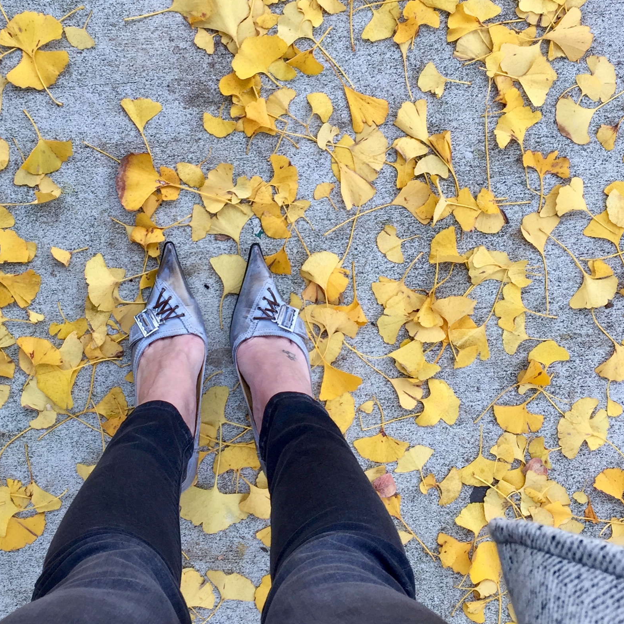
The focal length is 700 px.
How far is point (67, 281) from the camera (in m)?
0.761
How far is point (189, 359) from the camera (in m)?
0.744
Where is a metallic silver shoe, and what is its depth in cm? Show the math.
Pixel: (169, 324)
Edges: (166, 243), (187, 487)
Span in pixels = sqrt((187 - 166)**2 + (487 - 243)**2) = 245 px
True span ~ 26.5 cm
Distance from the camera = focal length * true span / span in pixels = 700 * 26.5 / 245 = 75.7 cm
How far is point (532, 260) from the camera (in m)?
0.784
